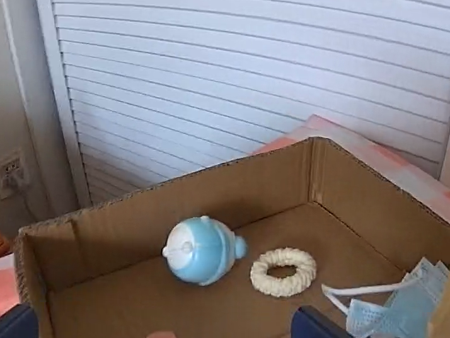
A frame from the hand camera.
1. To make the blue face mask at 391,311's bounding box enclose the blue round toy at 200,258 as well, do you extend it on the right or left side?
left
2. To bring the blue round toy at 200,258 toward the blue face mask at 391,311, should the gripper drag it leftward in the image?
no
3. With sorted(objs, key=lambda o: o.x), would the cardboard box at 379,181 appear before or after a detection at the image's centre column?
after
